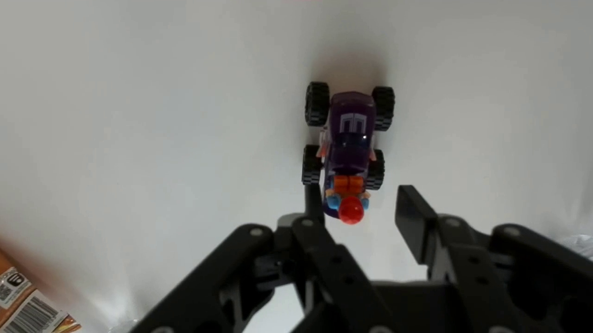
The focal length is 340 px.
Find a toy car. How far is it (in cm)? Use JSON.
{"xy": [353, 114], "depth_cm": 18.4}
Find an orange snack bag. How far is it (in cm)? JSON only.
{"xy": [29, 313], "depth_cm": 25.7}
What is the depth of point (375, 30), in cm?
20.6
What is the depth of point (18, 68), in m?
0.223
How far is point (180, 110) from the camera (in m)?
0.228
